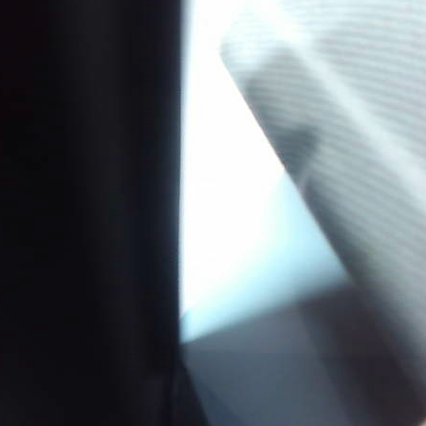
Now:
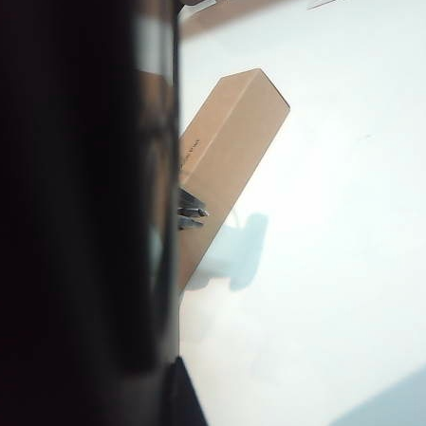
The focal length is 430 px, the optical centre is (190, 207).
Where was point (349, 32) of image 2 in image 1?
out of view
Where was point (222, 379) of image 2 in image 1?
out of view
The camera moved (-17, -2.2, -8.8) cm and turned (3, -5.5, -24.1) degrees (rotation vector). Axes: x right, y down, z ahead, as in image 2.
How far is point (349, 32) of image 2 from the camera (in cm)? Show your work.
Match in image 1: out of view, so can't triangulate
Depth ≈ 53.1 cm
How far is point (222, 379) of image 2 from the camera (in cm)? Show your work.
Match in image 1: out of view, so can't triangulate
Depth ≈ 33.9 cm
